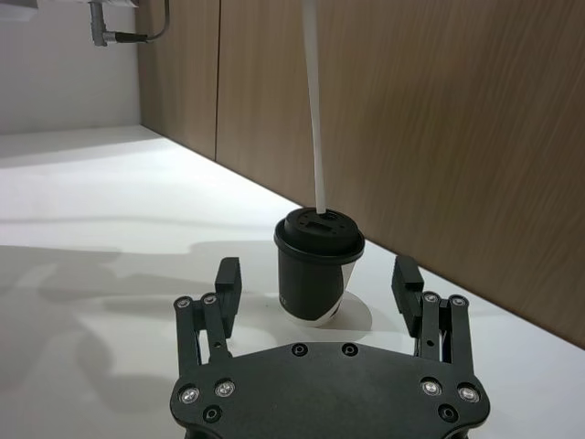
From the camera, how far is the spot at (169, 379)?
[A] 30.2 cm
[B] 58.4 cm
A
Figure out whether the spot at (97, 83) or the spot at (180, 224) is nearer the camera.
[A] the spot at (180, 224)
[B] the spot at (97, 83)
A
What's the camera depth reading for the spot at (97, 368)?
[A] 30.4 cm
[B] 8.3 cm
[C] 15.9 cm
A
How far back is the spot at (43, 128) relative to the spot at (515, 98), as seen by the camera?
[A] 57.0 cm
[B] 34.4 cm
A
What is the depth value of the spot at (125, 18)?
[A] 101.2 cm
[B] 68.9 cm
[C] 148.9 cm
A
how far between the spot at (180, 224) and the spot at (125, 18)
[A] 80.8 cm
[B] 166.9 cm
A
